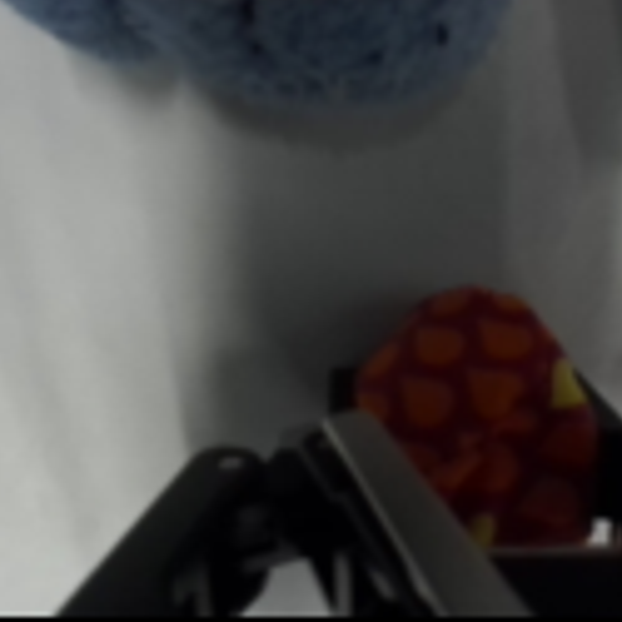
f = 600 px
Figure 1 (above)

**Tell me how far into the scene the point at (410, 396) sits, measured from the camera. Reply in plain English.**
The photo places the point at (410, 396) at a depth of 12.4 centimetres.

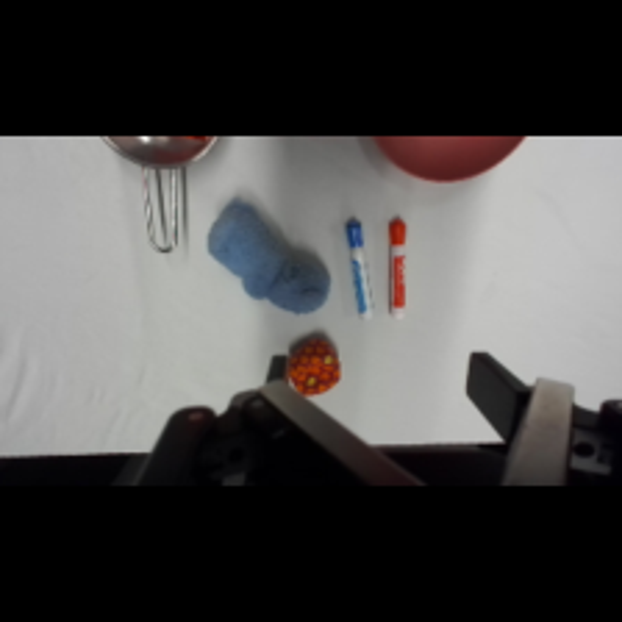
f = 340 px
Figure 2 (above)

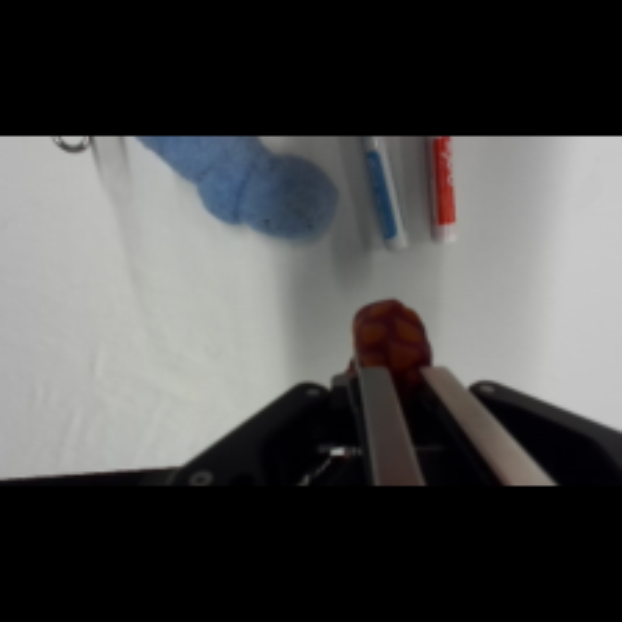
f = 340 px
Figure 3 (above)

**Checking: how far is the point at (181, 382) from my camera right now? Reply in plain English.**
The camera sees the point at (181, 382) at a depth of 34.3 centimetres.

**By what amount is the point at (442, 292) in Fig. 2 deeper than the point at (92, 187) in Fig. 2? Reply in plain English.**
The offset in depth of the point at (442, 292) in Fig. 2 relative to the point at (92, 187) in Fig. 2 is 6.8 centimetres.

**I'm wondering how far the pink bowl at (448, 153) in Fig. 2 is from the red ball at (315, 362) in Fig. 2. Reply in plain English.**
As the crow flies, the red ball at (315, 362) in Fig. 2 to the pink bowl at (448, 153) in Fig. 2 is 27.9 centimetres.

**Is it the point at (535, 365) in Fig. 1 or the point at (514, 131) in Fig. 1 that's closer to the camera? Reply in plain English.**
Between the point at (535, 365) in Fig. 1 and the point at (514, 131) in Fig. 1, the one closer to the camera is the point at (535, 365) in Fig. 1.

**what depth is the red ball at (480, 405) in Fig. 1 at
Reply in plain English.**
In camera coordinates, the red ball at (480, 405) in Fig. 1 has a depth of 12.0 centimetres.

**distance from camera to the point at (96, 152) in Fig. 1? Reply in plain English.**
Along the camera's viewing axis, the point at (96, 152) in Fig. 1 is 15.0 centimetres out.

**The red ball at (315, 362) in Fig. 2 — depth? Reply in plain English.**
The red ball at (315, 362) in Fig. 2 lies at roughly 41.7 centimetres from the camera.

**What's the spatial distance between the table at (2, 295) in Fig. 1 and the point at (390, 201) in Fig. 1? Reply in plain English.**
Straight-line distance, the table at (2, 295) in Fig. 1 to the point at (390, 201) in Fig. 1: 10.4 centimetres.

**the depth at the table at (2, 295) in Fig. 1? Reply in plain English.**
The depth of the table at (2, 295) in Fig. 1 is 16.1 centimetres.

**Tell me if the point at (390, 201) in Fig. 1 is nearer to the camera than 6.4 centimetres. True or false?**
false

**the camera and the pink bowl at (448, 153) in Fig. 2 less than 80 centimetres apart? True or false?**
true

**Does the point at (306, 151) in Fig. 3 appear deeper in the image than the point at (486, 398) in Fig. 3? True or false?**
true

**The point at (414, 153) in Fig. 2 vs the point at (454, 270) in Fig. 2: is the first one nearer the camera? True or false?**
true

